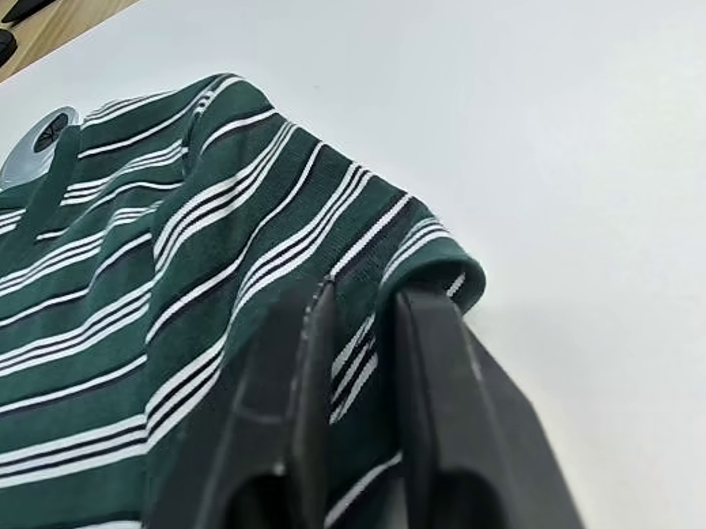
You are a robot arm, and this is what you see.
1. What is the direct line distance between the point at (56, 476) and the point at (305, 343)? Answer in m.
0.105 meters
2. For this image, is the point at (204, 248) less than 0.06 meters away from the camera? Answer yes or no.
no
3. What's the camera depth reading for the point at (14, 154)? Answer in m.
0.259 meters
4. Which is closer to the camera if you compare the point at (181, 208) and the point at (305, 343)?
the point at (305, 343)
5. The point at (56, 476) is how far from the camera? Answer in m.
0.119 meters
